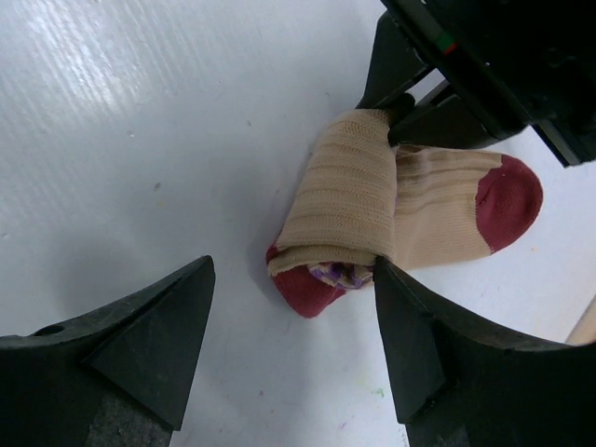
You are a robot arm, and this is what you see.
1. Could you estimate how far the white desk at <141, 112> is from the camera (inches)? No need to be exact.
about 6 inches
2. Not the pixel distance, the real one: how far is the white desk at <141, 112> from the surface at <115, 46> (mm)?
about 26 millimeters
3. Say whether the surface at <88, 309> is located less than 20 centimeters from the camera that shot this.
yes
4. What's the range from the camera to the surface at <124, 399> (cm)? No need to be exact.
about 8 centimeters
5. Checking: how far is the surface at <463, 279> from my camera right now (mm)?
about 251 millimeters
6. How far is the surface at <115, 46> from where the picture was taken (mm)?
about 141 millimeters
